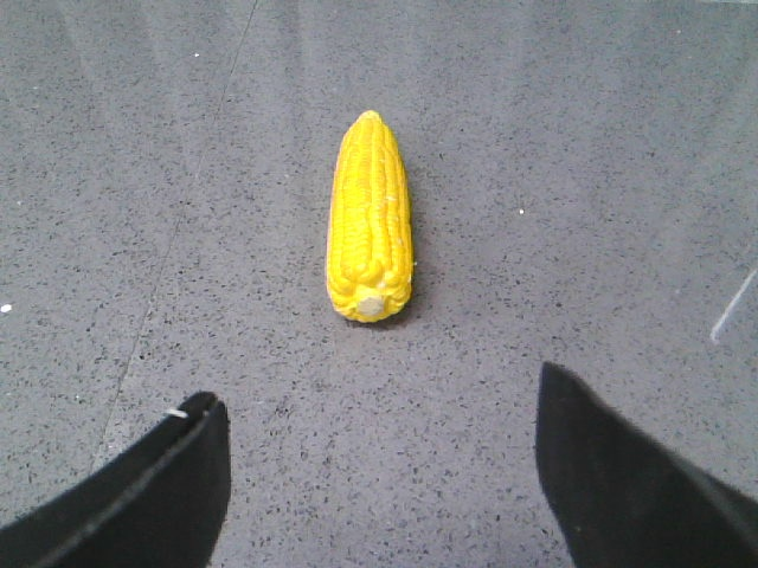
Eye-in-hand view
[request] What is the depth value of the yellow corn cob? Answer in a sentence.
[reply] The yellow corn cob sits about 29.6 cm away.
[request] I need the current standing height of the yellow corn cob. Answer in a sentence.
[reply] I'd say 5.0 cm.
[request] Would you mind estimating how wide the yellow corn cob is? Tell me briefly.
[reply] The yellow corn cob: about 4.4 cm.
